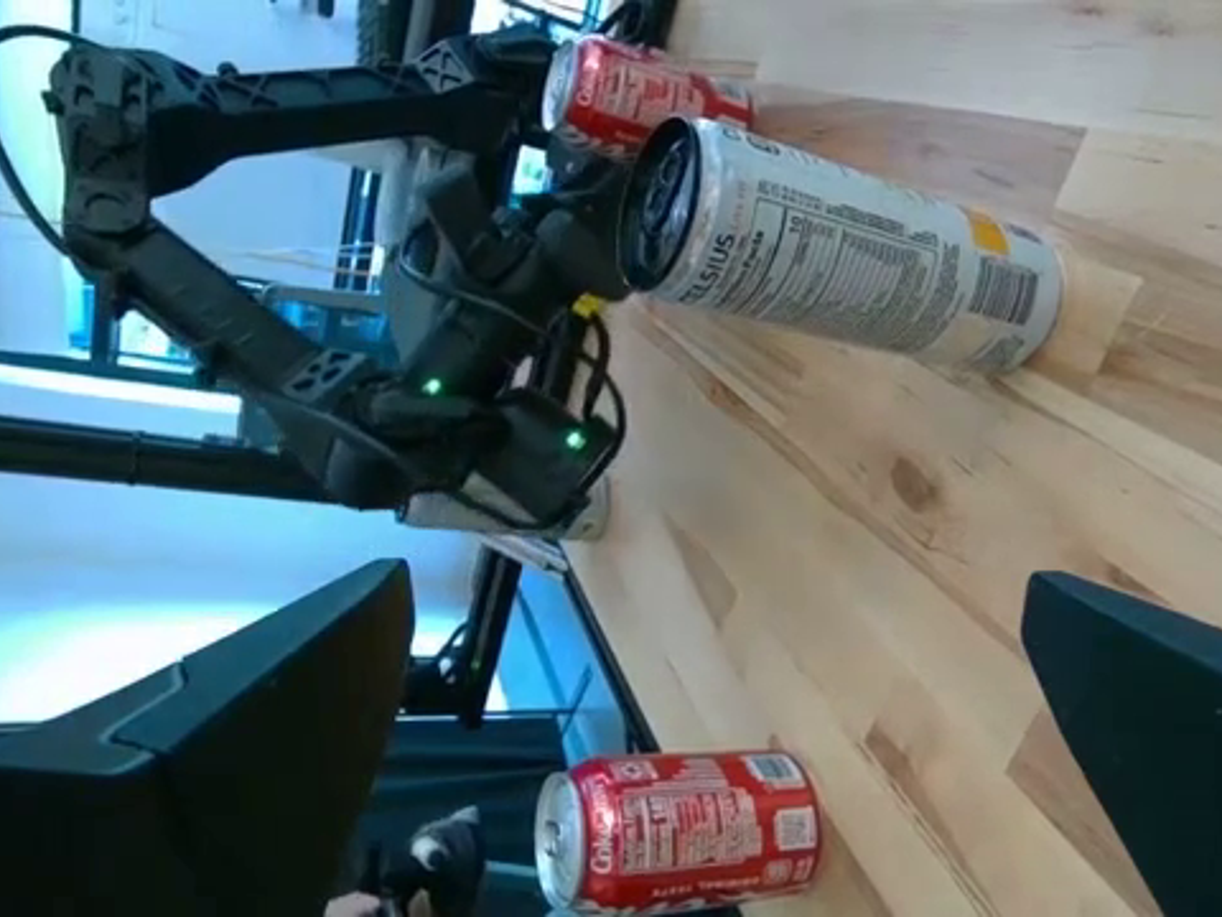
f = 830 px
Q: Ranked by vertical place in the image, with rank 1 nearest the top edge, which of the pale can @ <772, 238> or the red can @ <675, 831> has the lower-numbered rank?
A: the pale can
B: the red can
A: A: the pale can
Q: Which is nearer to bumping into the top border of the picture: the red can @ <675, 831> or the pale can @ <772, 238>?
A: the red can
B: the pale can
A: B: the pale can
